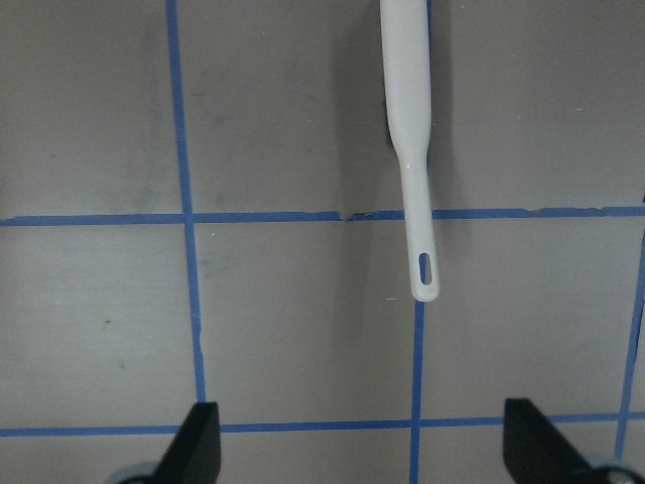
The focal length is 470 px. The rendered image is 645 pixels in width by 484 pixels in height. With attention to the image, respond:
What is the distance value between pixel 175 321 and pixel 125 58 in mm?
263

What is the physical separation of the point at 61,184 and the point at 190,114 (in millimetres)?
147

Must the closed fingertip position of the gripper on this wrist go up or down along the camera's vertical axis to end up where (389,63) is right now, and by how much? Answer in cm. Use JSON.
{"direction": "up", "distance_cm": 21.3}

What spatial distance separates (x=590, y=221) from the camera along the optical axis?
0.482 meters

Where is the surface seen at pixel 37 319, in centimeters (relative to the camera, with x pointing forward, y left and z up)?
(48.7, 30.5, -8.4)

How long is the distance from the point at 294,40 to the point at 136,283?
0.951ft

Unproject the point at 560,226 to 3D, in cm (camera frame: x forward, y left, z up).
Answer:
(48.2, -24.1, 1.3)

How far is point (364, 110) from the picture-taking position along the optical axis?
453 millimetres

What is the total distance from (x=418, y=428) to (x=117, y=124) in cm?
45.2

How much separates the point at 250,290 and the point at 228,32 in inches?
9.94

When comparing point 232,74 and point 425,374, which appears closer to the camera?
point 232,74

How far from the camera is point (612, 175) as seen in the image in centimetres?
47.3

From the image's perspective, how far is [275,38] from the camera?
0.437 m

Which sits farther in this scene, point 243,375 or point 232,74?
point 243,375

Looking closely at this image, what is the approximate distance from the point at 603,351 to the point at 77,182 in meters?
0.582

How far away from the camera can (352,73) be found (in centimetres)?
44.5

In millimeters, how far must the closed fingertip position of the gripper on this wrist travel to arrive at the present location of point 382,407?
384

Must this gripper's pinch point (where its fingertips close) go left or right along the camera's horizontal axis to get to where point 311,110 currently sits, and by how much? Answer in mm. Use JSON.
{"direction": "left", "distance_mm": 27}

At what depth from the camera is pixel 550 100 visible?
17.96 inches

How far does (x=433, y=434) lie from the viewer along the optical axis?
0.527 m

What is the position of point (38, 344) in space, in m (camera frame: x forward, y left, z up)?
(0.492, 0.308, -0.112)

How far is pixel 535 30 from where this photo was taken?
0.442 m

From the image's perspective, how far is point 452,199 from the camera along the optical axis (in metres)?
0.473

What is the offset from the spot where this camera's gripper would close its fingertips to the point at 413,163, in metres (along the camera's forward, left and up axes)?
(0.251, -0.064, 0.126)
